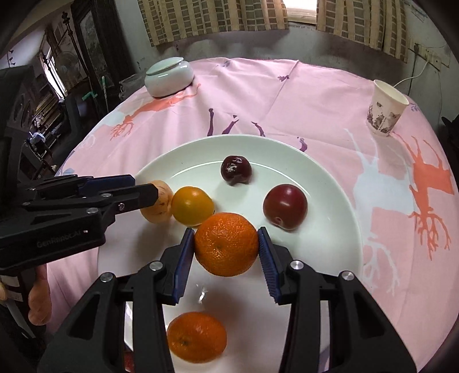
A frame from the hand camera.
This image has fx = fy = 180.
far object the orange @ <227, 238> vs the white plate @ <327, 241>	The white plate
